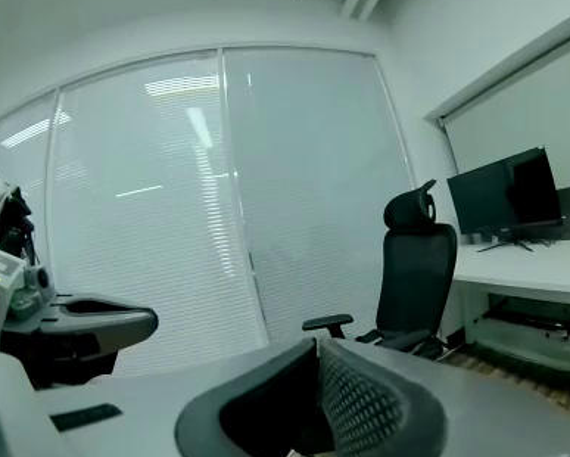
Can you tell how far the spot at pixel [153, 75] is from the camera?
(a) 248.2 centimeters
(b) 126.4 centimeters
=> b
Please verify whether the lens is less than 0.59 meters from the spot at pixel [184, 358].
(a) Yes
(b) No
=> b
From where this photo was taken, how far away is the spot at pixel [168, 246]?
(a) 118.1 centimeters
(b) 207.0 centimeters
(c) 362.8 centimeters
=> a
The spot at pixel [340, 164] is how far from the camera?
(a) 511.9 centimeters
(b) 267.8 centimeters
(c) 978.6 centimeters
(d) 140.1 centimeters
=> d
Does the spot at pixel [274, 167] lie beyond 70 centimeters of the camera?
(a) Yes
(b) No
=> a
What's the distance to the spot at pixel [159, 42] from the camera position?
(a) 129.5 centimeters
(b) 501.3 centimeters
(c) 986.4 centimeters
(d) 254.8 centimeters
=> a
